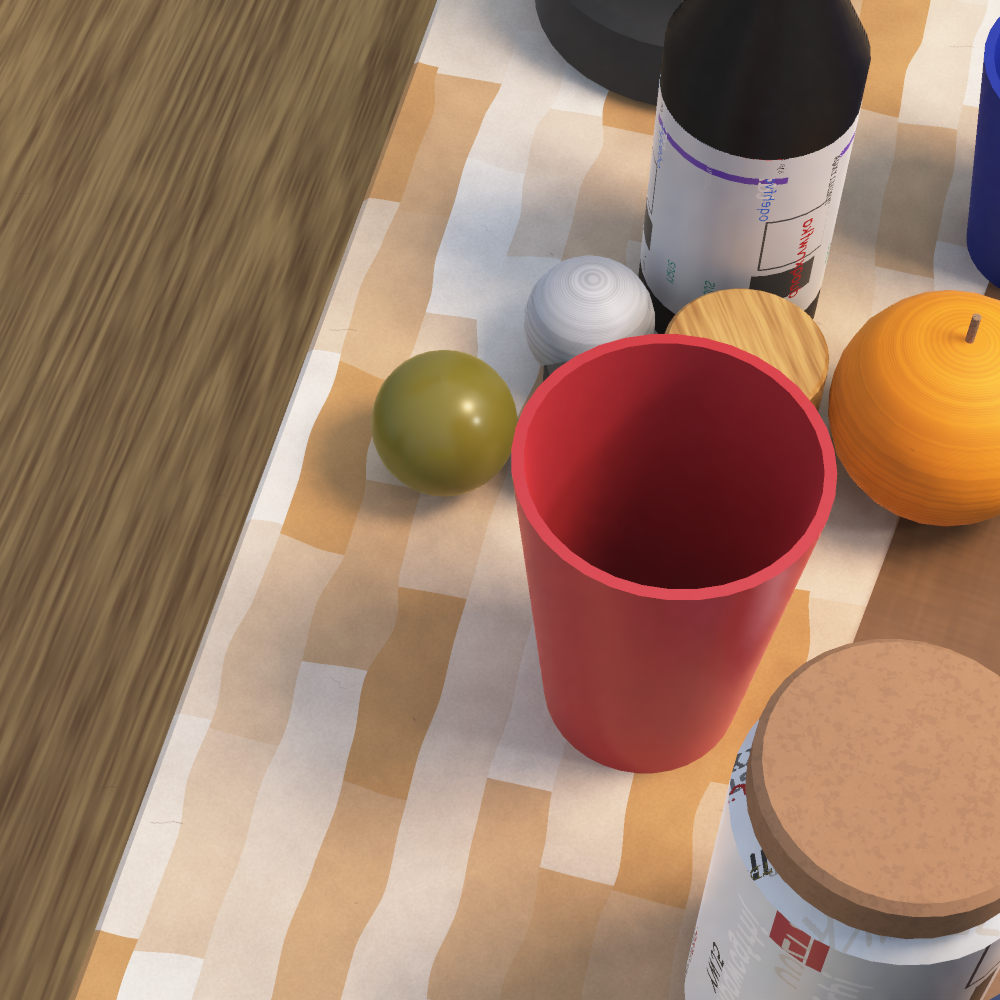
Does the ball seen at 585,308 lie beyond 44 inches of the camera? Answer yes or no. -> no
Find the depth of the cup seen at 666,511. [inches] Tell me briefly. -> Along the camera's viewing axis, the cup seen at 666,511 is 23.0 inches out.
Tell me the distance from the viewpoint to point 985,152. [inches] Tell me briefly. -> Point 985,152 appears at a camera distance of 25.7 inches.
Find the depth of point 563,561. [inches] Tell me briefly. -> The distance between the lens and point 563,561 is 19.7 inches.
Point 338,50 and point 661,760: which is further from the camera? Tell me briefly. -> Comparing point 661,760 and point 338,50, the more distant object is point 338,50.
